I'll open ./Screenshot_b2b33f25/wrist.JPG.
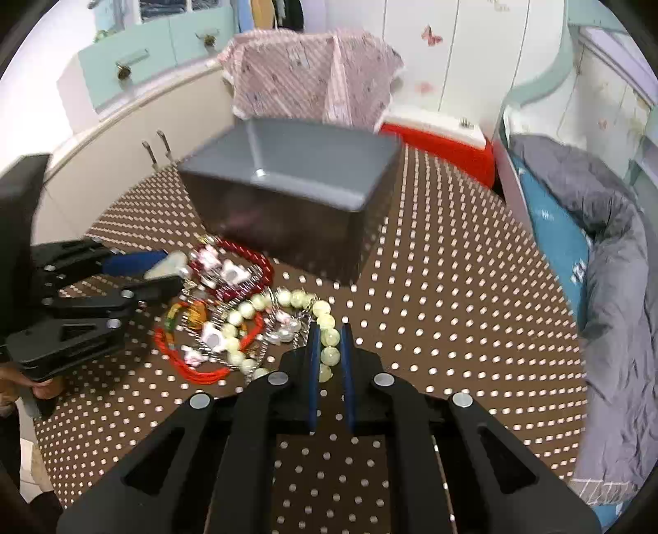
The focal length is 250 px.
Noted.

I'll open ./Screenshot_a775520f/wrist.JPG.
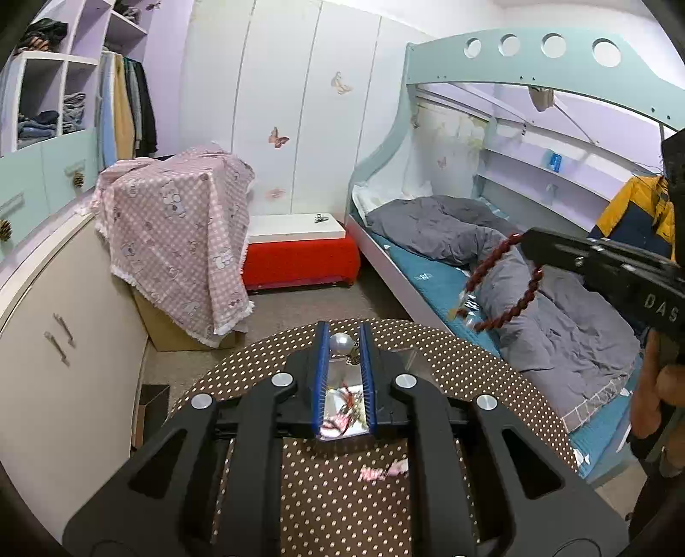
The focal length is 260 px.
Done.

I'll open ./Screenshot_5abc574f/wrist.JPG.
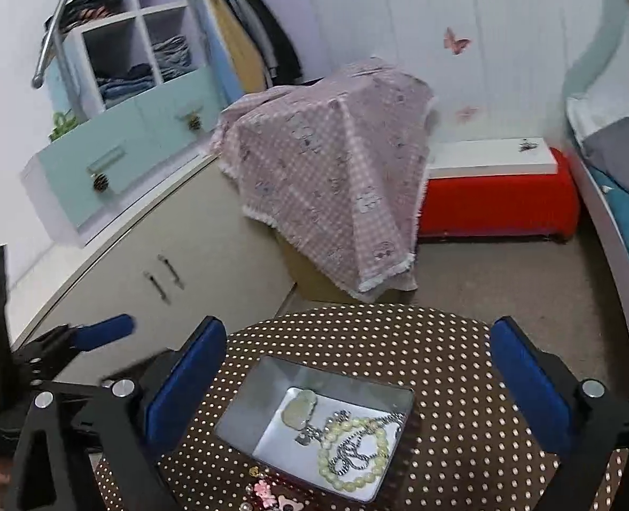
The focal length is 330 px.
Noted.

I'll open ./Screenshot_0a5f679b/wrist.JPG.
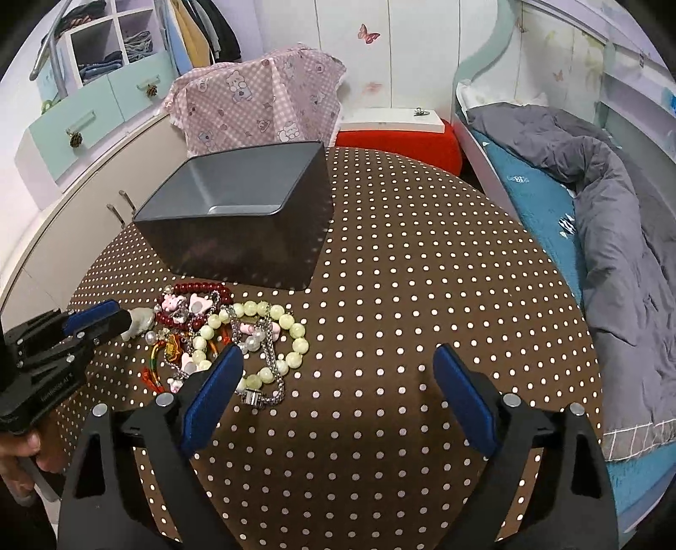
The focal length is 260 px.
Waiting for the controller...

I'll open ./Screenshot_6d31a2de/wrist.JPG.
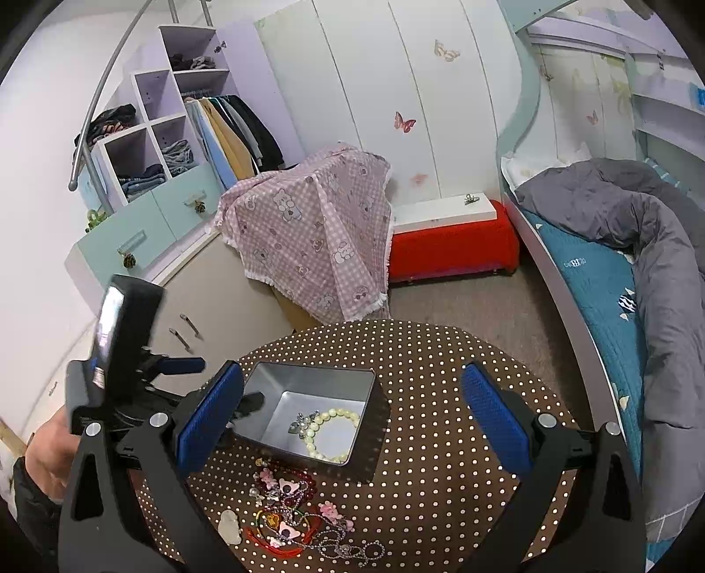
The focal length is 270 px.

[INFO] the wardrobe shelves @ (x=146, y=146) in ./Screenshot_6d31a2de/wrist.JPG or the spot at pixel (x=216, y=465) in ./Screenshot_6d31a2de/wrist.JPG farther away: wardrobe shelves @ (x=146, y=146) in ./Screenshot_6d31a2de/wrist.JPG
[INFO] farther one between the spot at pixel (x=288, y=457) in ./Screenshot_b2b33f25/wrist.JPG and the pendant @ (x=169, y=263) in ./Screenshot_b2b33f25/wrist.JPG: pendant @ (x=169, y=263) in ./Screenshot_b2b33f25/wrist.JPG
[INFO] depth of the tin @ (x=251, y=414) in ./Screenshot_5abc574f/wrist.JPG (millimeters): 274
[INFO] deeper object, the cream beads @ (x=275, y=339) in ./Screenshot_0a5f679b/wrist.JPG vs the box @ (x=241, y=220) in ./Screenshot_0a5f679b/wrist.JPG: cream beads
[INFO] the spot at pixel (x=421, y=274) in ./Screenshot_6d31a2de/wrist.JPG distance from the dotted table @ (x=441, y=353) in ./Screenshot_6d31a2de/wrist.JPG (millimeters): 1179
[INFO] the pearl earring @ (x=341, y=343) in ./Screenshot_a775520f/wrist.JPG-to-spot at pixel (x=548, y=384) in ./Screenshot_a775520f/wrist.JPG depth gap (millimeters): 382
